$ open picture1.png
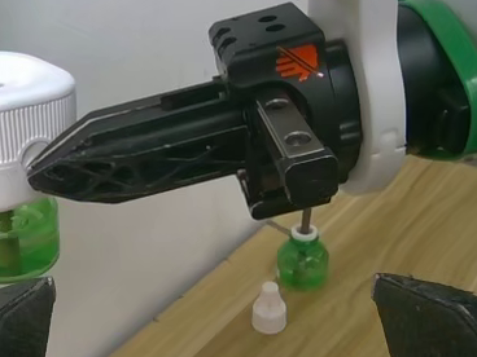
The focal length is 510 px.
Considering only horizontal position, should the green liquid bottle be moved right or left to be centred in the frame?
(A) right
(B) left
(A) right
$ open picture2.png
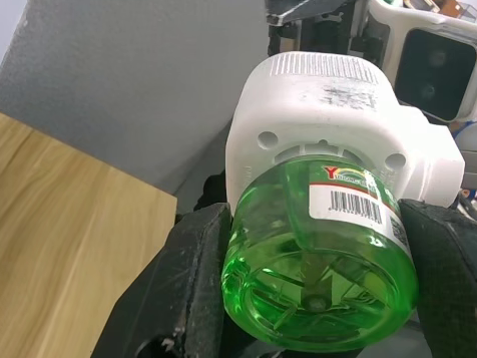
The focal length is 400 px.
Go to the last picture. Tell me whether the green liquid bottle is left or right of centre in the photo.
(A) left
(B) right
(B) right
